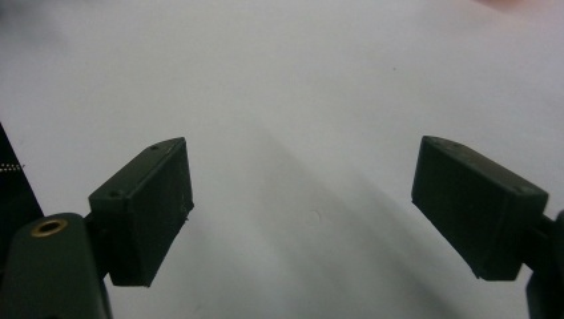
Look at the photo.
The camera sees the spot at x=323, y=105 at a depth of 6.0 inches.
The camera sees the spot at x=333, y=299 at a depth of 4.4 inches.
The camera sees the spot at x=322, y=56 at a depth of 6.6 inches.
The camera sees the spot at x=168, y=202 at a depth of 3.3 inches.
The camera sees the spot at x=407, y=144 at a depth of 5.3 inches.
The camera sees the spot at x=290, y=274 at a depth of 4.7 inches.
